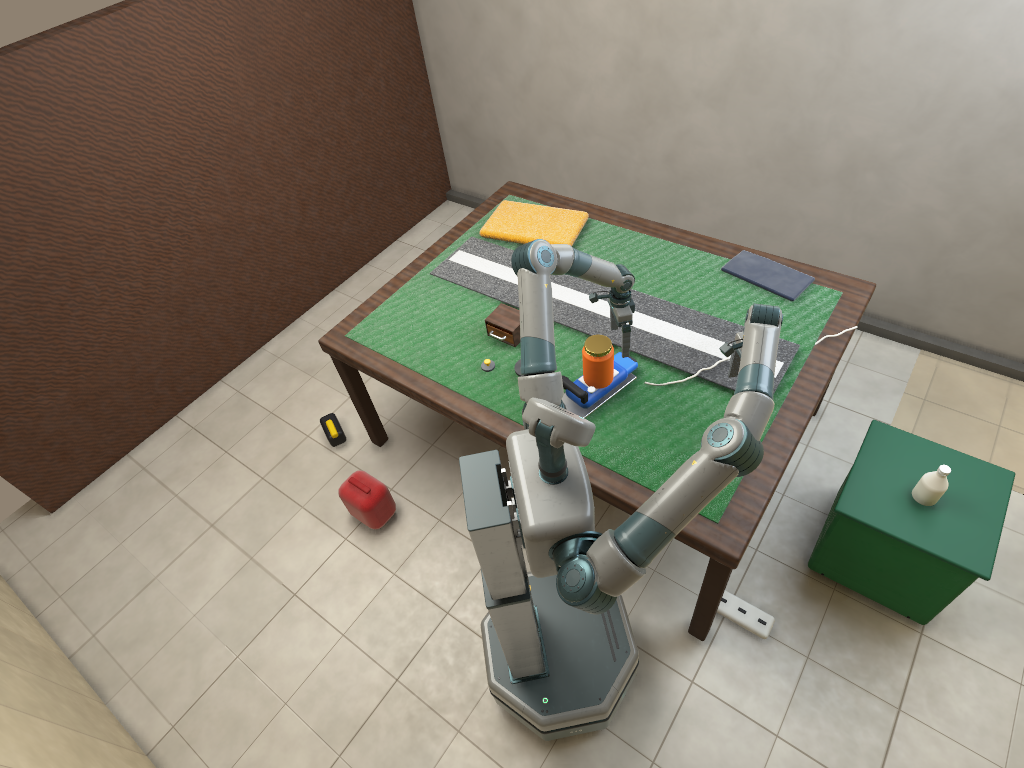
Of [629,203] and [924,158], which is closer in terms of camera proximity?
[924,158]

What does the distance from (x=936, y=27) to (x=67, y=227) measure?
3.75 metres

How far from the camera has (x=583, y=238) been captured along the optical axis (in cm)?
290.7

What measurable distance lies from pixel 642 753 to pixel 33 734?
6.343 feet

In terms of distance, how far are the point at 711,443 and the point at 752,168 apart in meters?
2.48

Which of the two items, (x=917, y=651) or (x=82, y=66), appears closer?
(x=917, y=651)

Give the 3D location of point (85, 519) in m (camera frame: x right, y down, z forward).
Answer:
(-2.200, 0.699, 3.108)

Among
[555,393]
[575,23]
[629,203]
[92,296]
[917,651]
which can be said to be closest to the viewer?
[555,393]

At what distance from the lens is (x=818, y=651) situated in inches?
91.10

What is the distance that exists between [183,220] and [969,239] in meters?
3.85

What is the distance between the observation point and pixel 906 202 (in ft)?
9.37

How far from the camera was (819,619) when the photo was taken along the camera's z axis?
239.0 centimetres

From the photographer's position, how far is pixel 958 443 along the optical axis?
2.83 meters

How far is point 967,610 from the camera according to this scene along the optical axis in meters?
2.35

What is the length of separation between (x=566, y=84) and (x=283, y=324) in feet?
7.52

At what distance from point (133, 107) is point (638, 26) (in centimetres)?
244.8

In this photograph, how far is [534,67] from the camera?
3.57 meters

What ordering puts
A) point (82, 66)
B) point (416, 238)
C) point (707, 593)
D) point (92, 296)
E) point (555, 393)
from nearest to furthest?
1. point (555, 393)
2. point (707, 593)
3. point (82, 66)
4. point (92, 296)
5. point (416, 238)

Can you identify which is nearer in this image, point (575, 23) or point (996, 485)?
point (996, 485)

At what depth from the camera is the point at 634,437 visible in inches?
83.09

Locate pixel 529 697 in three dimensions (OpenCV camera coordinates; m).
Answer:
(0.060, 1.083, 2.081)

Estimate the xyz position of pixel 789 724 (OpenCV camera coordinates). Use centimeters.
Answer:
(99.8, 122.4, 216.7)

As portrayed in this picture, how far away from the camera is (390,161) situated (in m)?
4.12
